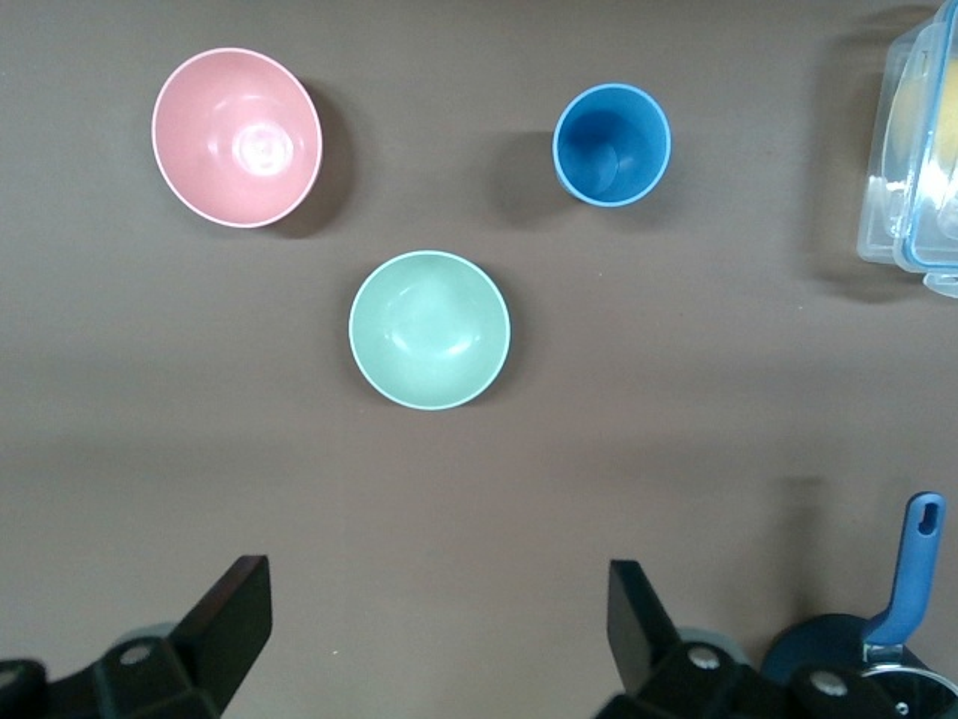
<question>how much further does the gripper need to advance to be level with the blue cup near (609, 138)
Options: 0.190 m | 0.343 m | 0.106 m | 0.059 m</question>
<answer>0.343 m</answer>
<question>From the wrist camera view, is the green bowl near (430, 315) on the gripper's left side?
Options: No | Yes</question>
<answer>Yes</answer>
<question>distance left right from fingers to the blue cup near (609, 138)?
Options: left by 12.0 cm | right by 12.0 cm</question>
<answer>right by 12.0 cm</answer>
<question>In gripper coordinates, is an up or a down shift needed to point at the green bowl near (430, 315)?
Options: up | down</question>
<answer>up</answer>
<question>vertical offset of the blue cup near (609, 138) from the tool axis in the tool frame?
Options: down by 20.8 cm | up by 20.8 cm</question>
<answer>up by 20.8 cm</answer>
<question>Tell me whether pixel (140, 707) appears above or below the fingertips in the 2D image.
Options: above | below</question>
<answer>below</answer>
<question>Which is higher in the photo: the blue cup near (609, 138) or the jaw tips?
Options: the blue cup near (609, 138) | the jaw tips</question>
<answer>the blue cup near (609, 138)</answer>
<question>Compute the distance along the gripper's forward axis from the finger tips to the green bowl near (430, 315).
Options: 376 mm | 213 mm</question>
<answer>376 mm</answer>
